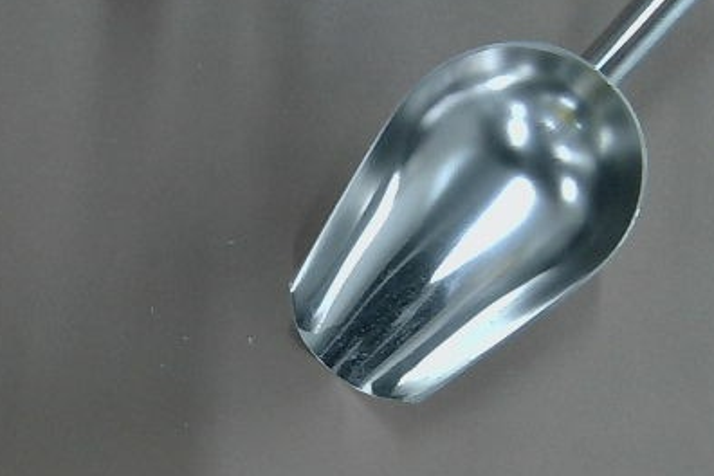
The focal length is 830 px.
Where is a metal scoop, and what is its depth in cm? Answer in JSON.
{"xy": [493, 192], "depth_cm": 31.6}
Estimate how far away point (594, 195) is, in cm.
30.7
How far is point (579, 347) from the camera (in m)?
0.341
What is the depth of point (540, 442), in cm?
34.0
